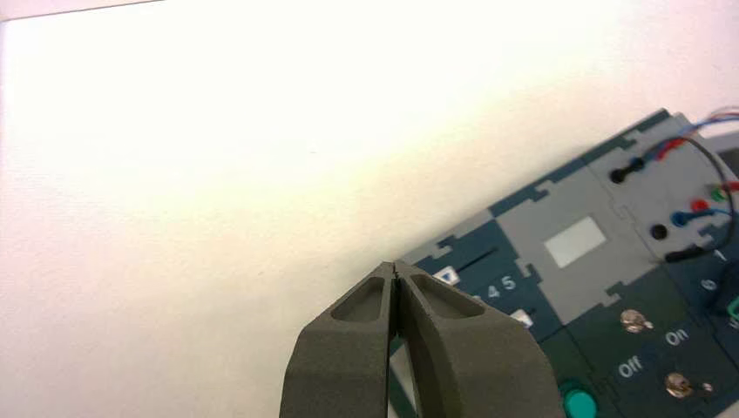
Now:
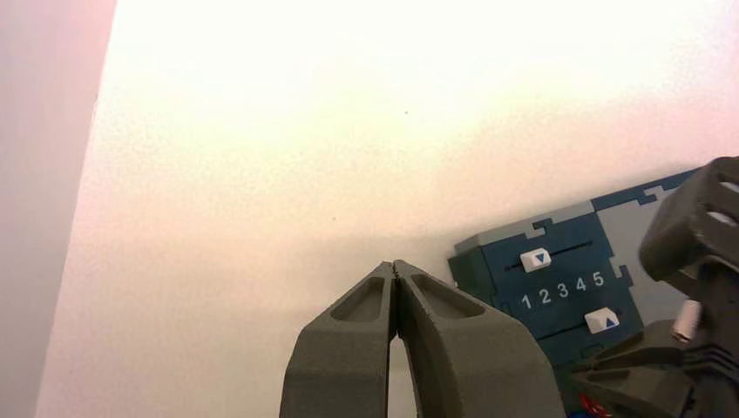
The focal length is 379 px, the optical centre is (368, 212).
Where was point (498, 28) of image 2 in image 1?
[386, 51]
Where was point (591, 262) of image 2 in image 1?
[498, 268]
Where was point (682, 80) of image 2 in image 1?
[566, 67]
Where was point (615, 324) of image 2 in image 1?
[530, 324]
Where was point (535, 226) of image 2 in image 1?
[440, 246]
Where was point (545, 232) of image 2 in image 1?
[451, 248]
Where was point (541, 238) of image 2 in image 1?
[447, 256]
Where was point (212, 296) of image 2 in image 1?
[151, 377]
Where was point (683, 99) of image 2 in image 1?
[570, 85]
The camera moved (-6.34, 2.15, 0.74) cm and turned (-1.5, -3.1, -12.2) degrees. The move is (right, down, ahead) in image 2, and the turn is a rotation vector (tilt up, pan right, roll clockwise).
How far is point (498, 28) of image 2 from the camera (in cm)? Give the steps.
Same point in image 1: (386, 51)
Lens distortion: small
Without the rotation = (386, 51) rotated by (1.5, 3.1, 12.2) degrees = (442, 48)
Disparity in x = 442 - 498 = -56 px
Pixels from centre = 442 - 368 = 74 px
Depth = (focal length * move right - pixels from centre * move ahead) / disparity = (379 * (-6.34) - 74 * 0.74) / (-56) = (-2402.86 - 54.76) / (-56) = -2457.62 / (-56) = 43.9 cm
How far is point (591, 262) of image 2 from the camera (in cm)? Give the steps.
Same point in image 1: (498, 268)
Lens distortion: small
Without the rotation = (498, 268) rotated by (1.5, 3.1, 12.2) degrees = (506, 288)
Disparity in x = 506 - 591 = -85 px
Pixels from centre = 506 - 368 = 138 px
Depth = (focal length * move right - pixels from centre * move ahead) / disparity = (379 * (-6.34) - 138 * 0.74) / (-85) = (-2402.86 - 102.12) / (-85) = -2504.98 / (-85) = 29.5 cm
